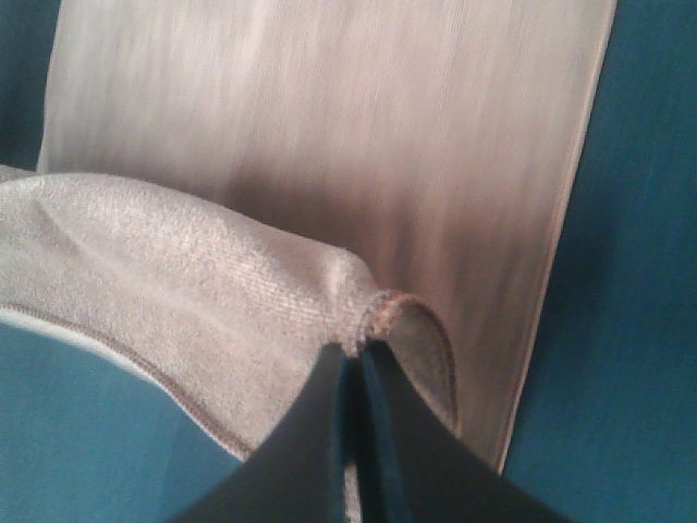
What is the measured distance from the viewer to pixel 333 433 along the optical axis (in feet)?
0.268

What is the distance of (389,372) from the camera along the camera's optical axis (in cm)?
10.0

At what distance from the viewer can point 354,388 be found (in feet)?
0.347

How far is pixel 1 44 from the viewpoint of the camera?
1.087 ft

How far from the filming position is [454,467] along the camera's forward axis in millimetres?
72

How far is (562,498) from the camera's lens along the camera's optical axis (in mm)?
203

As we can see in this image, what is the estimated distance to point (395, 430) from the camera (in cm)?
8.1

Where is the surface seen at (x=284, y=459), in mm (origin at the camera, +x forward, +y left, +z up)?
(74, 9, -29)

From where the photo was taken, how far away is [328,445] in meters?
0.078

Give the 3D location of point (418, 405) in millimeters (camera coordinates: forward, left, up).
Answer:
(89, -11, -27)

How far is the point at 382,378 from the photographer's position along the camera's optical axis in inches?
3.83
